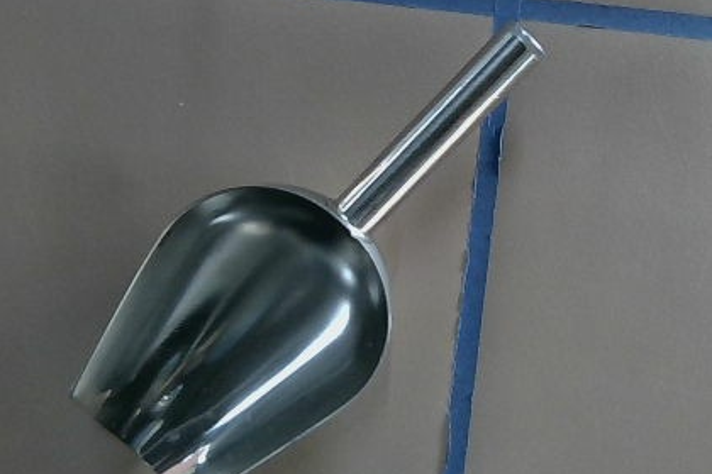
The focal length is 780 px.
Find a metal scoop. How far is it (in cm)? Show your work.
Location: (250, 327)
Edge pixels: (132, 448), (525, 31)
Size in the image = √((525 - 132)² + (448 - 31)²) = 573 px
Actual size ≈ 23.4 cm
Depth = focal length · actual size / size in the image = 780 · 23.4 / 573 = 31.9 cm
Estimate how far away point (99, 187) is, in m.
0.338
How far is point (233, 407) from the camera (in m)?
0.319
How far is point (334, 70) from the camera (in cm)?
33.5
